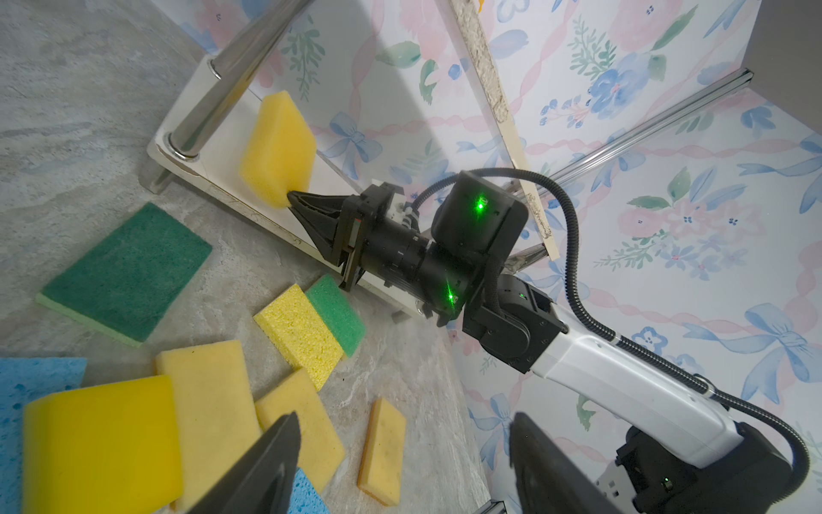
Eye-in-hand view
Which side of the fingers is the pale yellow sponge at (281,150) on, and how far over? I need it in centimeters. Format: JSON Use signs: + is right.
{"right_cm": -12.7}
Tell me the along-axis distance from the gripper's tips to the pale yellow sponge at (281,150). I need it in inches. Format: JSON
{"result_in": 10.4}
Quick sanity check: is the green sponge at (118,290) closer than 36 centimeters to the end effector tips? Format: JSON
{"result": true}
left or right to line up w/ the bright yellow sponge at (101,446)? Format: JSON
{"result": "left"}
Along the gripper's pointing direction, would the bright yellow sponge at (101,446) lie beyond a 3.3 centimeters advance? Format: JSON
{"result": true}
